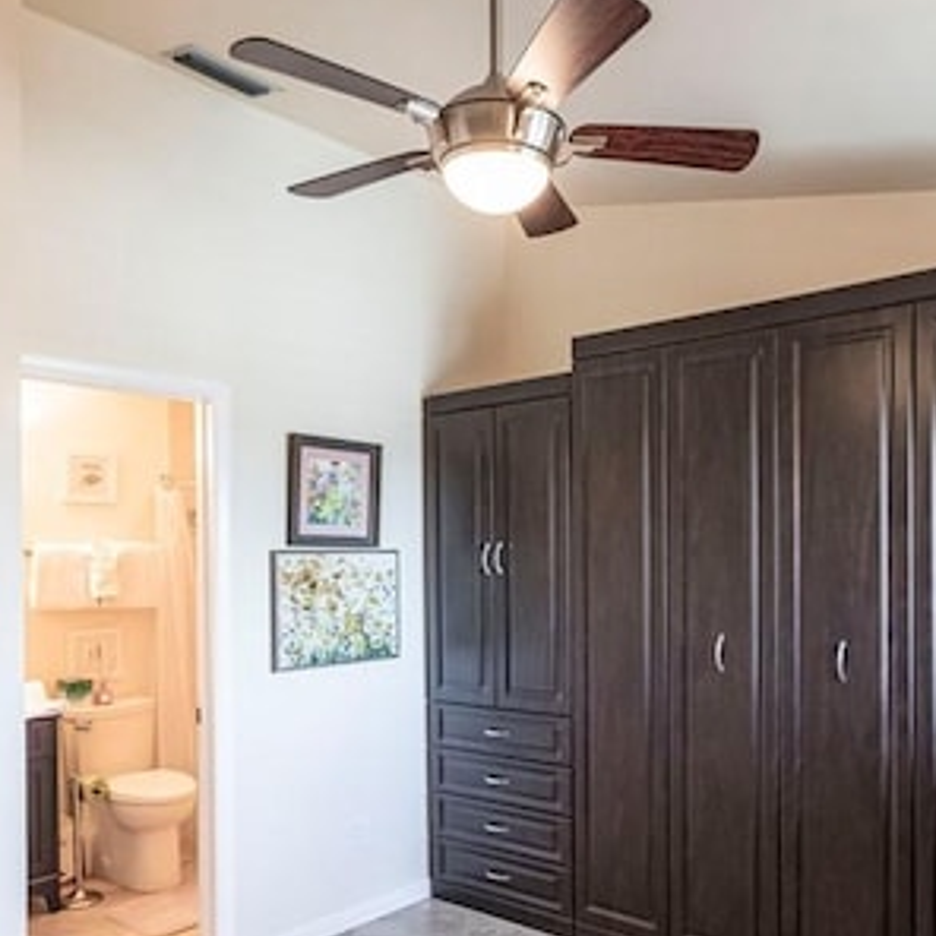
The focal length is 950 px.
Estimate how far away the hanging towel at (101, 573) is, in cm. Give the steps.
Opposite edges: (102, 542), (103, 604)
Physical size ≈ 30.2 cm
Size in pixels = sqrt((103 - 102)^2 + (604 - 542)^2) = 62 px
Distance = focal length * physical size / size in pixels = 950 * 30.2 / 62 = 462.7 cm
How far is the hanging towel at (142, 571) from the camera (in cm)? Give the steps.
Opposite edges: (140, 542), (140, 606)
Physical size ≈ 31.8 cm
Size in pixels = 606 - 542 = 64 px
Distance = focal length * physical size / size in pixels = 950 * 31.8 / 64 = 472.0 cm
